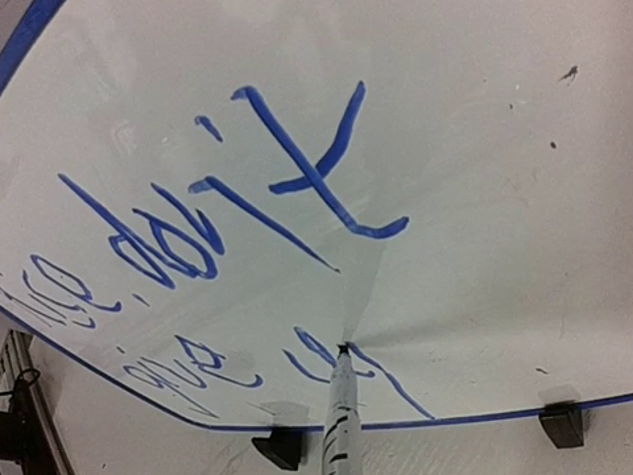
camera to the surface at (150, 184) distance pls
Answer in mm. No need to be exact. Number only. 105
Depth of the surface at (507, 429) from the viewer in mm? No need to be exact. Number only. 188
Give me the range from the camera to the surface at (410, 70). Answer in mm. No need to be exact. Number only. 71
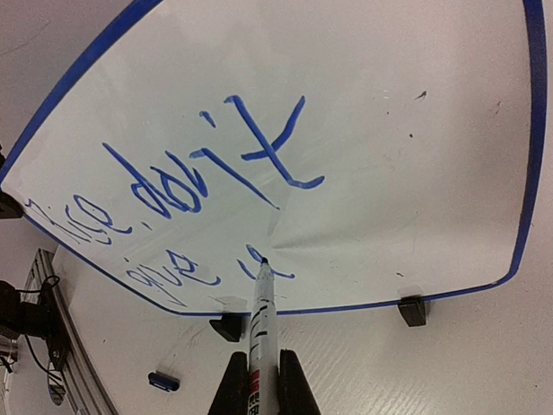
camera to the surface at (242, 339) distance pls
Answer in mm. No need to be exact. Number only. 262
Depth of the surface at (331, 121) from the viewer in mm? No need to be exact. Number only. 92
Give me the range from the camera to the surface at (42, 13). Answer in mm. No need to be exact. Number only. 389
